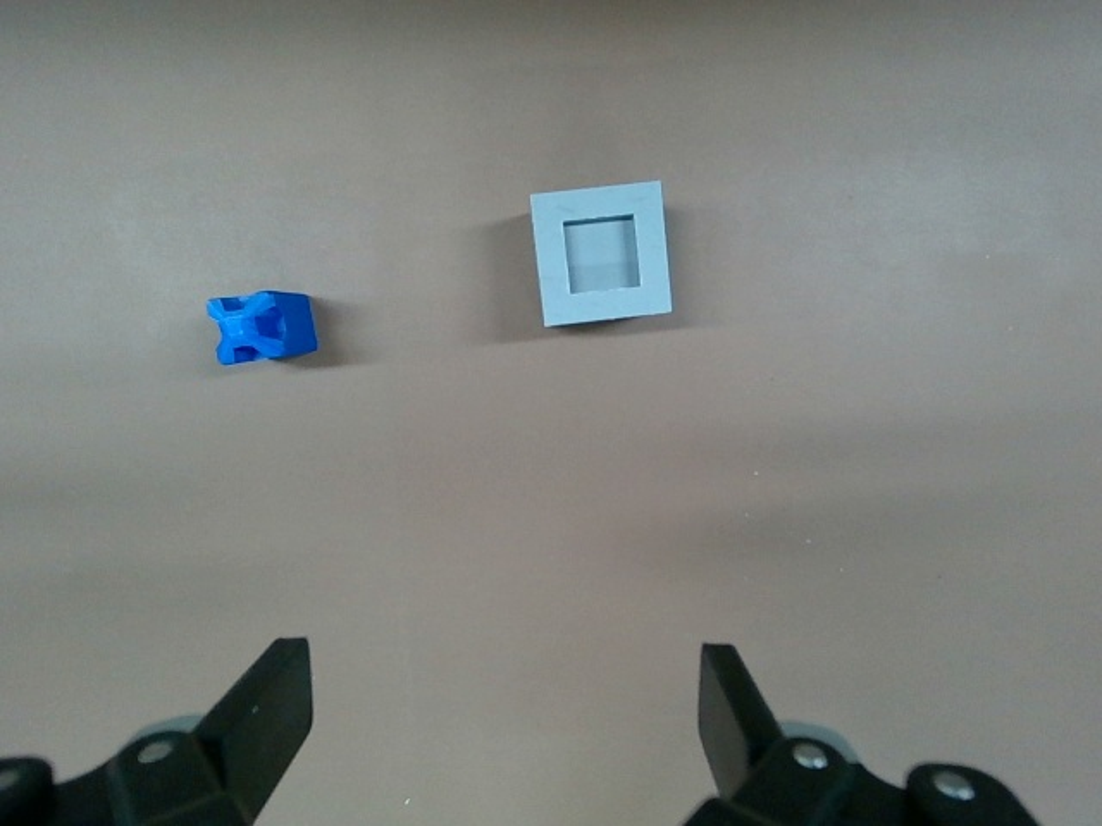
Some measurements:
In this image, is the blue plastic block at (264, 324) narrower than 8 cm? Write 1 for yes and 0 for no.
1
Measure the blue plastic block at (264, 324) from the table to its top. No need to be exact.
about 8 cm
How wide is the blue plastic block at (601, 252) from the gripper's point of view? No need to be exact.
about 9 cm
